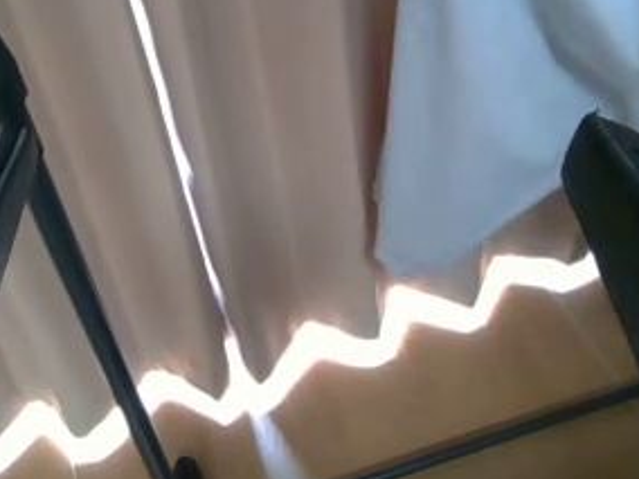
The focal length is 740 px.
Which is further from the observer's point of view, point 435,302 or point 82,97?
point 435,302

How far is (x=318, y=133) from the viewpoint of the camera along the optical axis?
837 mm

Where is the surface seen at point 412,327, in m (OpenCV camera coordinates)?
(0.149, 0.143, 1.244)

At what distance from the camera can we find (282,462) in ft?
3.613

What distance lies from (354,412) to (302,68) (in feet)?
1.928

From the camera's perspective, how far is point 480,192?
89.9cm

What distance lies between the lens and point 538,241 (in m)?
1.196

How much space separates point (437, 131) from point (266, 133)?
0.197 metres

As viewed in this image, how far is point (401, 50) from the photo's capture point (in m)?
0.766

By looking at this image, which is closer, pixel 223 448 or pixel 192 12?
pixel 192 12

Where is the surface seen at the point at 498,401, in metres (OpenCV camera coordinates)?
(0.265, 0.242, 1.155)

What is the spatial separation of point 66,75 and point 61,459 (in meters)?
0.652

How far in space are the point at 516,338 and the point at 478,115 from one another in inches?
20.47

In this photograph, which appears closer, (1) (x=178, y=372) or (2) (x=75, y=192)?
(2) (x=75, y=192)

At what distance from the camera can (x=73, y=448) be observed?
107.1 cm

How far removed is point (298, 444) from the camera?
3.672 ft

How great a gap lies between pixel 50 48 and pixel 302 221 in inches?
15.35

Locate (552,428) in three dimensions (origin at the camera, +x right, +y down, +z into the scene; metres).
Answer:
(0.336, 0.275, 1.130)

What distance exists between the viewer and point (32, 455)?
3.525 ft

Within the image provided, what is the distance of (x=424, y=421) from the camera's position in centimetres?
113.8

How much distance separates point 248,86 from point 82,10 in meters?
0.194
